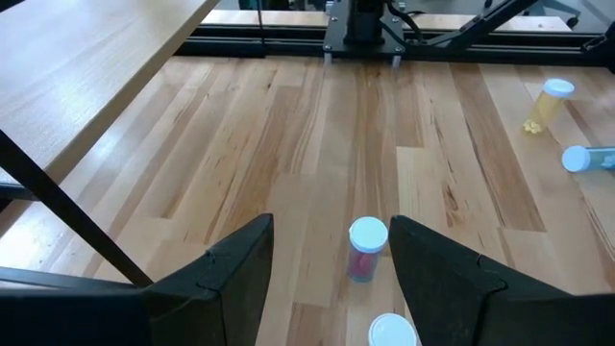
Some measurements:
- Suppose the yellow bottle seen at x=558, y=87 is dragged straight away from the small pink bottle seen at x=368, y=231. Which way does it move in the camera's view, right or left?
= right
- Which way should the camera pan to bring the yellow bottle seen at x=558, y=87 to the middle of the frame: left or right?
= right
